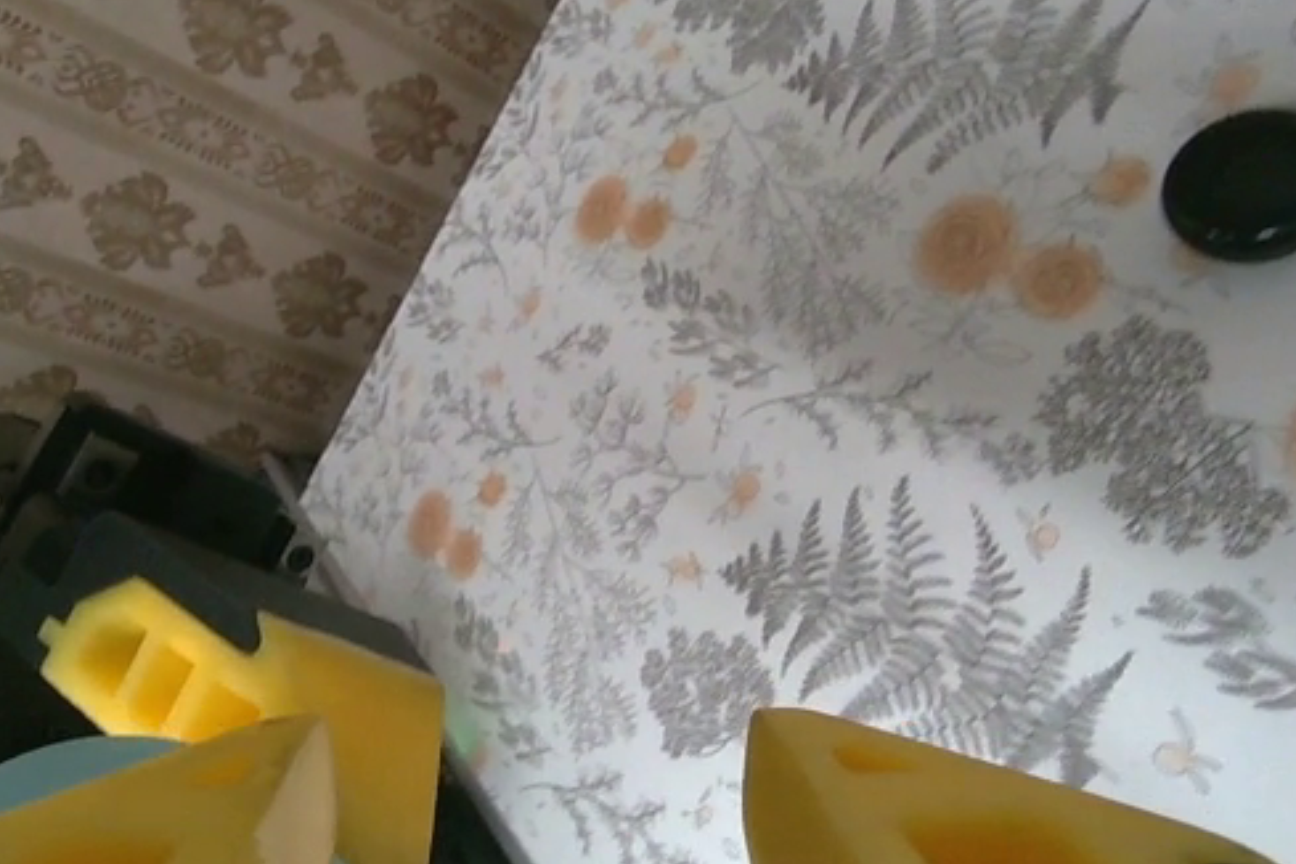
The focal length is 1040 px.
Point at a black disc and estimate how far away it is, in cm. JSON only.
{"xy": [1257, 181], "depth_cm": 30.6}
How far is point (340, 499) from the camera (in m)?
0.68
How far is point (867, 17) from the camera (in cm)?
46.6
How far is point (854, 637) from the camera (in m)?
0.38
